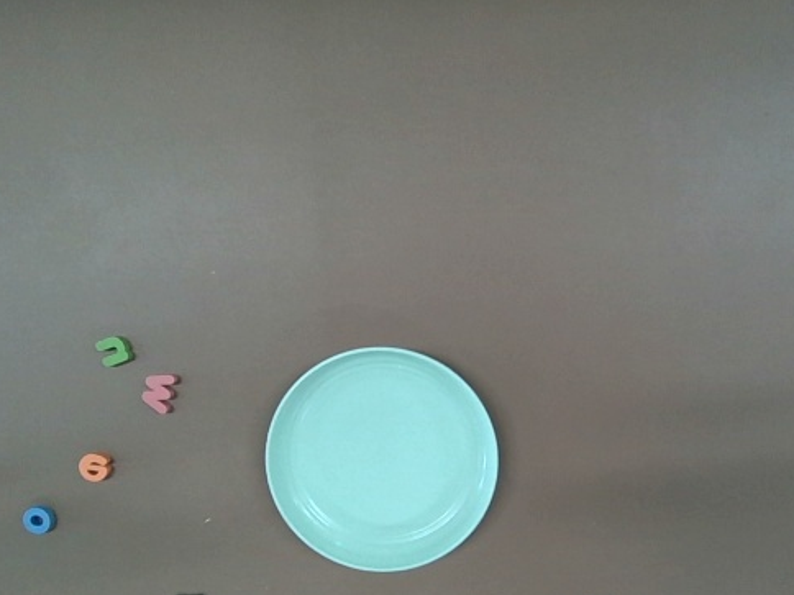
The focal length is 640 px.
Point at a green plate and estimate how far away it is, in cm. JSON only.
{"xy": [384, 461], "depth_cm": 56.2}
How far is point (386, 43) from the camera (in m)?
0.509
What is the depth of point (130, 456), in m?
0.567
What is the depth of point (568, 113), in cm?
51.6
